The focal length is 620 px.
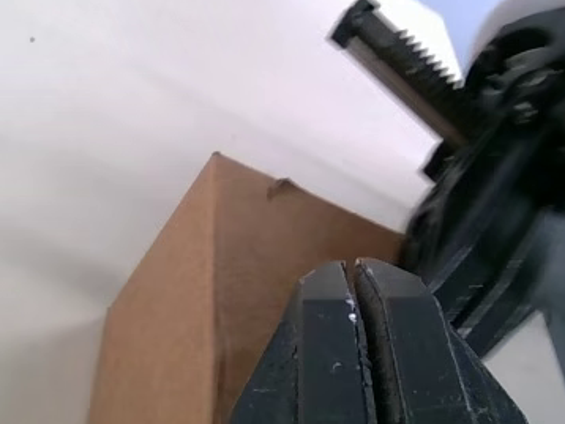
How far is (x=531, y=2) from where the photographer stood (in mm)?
145

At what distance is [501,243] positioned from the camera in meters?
0.124

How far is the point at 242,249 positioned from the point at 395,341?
54 mm

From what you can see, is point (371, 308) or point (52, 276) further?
point (52, 276)

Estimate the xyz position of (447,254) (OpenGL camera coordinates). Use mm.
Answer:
(31, -8, -117)

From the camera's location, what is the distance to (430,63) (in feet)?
0.498

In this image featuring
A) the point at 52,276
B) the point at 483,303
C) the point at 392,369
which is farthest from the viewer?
the point at 52,276

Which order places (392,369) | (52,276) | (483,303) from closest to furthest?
(392,369)
(483,303)
(52,276)

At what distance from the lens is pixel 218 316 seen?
104 millimetres

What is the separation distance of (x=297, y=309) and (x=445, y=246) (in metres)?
0.051

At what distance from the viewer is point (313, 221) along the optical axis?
0.131 m

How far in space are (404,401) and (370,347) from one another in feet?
0.034

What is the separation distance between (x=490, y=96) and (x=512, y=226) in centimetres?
3.4

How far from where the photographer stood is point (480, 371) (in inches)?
2.64

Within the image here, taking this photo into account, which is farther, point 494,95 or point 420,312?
point 494,95

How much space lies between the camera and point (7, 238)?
0.186m

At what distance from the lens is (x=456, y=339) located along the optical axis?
70 millimetres

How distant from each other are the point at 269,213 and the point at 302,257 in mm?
14

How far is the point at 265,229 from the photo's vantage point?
0.125 meters

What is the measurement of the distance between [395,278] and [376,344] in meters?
0.012

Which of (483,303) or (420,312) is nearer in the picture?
(420,312)

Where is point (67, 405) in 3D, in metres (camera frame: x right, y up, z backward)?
(-0.055, -0.050, -0.159)

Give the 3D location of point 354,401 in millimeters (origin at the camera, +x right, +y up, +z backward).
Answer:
(7, -19, -62)
